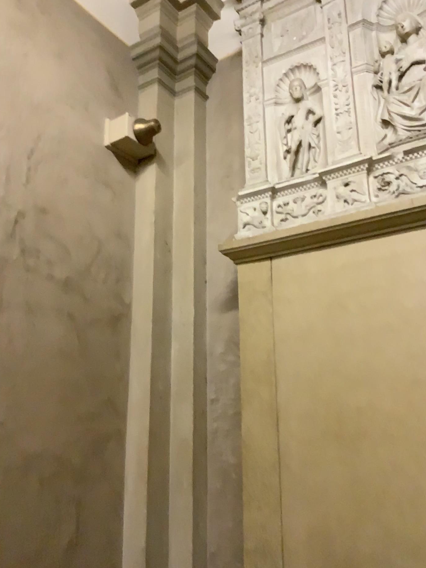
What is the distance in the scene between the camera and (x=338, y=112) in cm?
286

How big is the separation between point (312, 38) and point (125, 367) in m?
2.34

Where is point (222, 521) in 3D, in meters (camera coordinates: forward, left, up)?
(2.91, -0.06, -1.40)

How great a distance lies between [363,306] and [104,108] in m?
2.11

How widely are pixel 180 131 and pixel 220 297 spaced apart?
1235 mm

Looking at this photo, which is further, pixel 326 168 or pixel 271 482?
pixel 326 168

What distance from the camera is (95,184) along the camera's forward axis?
311 cm

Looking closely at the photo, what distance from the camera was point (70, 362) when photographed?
8.88ft

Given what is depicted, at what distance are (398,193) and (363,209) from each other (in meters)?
0.19

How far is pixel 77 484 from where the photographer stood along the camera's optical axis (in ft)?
8.63

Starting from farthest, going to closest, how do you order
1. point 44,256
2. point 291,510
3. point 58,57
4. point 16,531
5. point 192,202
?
point 192,202, point 58,57, point 44,256, point 291,510, point 16,531

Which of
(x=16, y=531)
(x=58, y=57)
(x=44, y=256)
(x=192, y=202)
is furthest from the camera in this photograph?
(x=192, y=202)

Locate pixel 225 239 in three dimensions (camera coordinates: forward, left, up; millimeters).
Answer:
(3091, -74, 274)

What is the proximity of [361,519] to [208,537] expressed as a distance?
101cm

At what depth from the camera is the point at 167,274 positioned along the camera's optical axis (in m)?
3.22

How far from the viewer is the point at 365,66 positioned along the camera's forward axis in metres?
2.83

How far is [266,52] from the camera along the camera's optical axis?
327 centimetres

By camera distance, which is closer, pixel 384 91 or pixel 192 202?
pixel 384 91

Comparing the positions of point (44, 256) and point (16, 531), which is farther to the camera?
point (44, 256)

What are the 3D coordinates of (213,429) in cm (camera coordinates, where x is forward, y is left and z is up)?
(305, 0, -89)

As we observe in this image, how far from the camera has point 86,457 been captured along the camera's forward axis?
8.90 ft

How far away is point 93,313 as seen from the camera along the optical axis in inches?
115

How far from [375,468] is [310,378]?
1.70ft
